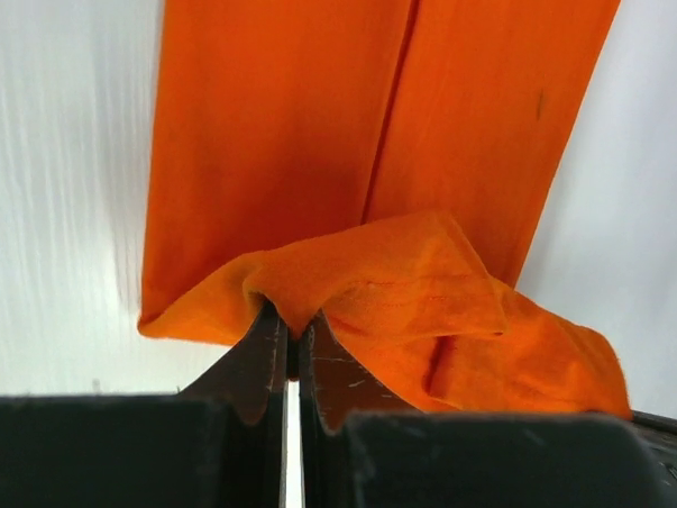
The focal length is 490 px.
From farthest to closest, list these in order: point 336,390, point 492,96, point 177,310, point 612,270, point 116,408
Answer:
1. point 612,270
2. point 492,96
3. point 177,310
4. point 336,390
5. point 116,408

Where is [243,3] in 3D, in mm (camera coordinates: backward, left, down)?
(-188, 38, -99)

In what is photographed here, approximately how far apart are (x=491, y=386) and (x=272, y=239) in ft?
0.391

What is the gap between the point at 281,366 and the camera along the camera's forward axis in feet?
0.304

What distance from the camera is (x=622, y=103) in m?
0.287

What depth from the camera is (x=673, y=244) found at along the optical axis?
0.350m

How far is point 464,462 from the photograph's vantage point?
0.032 metres

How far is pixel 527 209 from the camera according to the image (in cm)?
28.7

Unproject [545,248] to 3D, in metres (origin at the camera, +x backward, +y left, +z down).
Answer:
(-0.306, -0.124, -0.003)

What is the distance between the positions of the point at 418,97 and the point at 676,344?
1.020 ft

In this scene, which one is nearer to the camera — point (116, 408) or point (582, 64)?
point (116, 408)

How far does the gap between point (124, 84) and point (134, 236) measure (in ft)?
0.211

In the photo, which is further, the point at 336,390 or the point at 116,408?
the point at 336,390

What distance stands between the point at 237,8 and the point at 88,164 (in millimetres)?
88

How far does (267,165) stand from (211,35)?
0.059 metres

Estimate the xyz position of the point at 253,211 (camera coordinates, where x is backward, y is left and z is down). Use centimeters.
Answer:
(-22.3, 4.0, -2.0)

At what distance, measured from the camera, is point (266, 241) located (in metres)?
0.230

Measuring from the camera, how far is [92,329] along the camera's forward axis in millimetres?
217

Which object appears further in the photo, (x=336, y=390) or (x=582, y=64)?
(x=582, y=64)

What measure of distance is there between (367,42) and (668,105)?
0.200 meters

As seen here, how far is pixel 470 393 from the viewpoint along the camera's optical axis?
0.224 m

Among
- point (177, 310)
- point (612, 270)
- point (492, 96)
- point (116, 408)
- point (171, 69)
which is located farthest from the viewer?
point (612, 270)

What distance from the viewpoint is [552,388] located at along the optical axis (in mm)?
224
